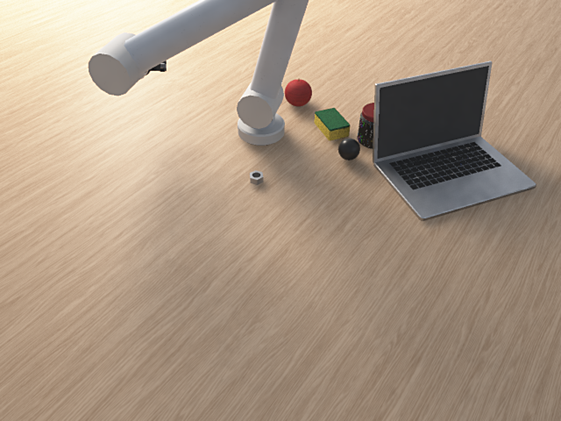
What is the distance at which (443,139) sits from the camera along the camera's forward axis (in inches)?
53.09

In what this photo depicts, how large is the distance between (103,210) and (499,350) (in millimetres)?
882

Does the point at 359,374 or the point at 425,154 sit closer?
the point at 359,374

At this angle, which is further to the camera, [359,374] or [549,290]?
[549,290]

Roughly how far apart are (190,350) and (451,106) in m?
0.885

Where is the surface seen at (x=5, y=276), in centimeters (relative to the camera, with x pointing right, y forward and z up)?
(-55.7, 103.1, -13.4)

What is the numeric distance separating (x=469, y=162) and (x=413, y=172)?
0.514ft

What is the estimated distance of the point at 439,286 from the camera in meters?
1.027

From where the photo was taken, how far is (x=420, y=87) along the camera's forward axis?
4.077 ft

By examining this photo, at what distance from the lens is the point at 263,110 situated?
129.9 centimetres

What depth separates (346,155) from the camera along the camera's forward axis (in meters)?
1.295

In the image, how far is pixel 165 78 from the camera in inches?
64.10

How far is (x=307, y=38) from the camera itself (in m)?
1.856

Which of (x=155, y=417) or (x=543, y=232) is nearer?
(x=155, y=417)

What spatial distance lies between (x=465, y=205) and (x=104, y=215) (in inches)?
32.79

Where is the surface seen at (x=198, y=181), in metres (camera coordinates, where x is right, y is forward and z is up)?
(-0.203, 1.258, 0.073)

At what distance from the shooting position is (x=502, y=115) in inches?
58.79
